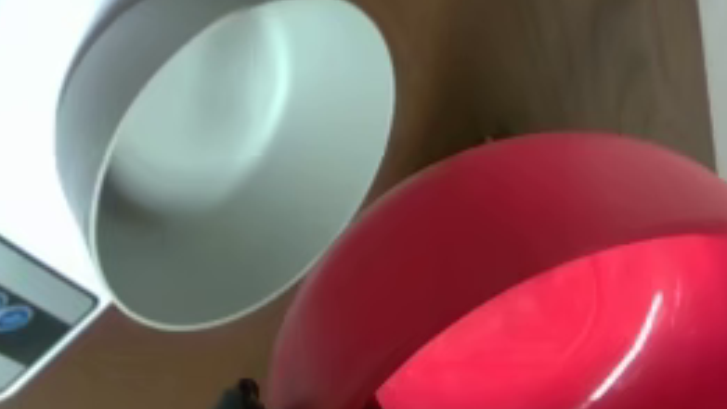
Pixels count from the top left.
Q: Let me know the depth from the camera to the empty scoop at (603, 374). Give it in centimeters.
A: 12.9
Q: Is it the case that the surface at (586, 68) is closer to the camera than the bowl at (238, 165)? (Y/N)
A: N
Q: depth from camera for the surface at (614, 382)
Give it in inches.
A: 5.1
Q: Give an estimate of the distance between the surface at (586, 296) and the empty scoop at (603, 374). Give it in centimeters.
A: 1.6
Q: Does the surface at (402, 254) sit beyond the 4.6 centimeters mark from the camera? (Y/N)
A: Y
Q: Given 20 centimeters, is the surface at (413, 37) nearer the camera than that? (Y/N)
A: N
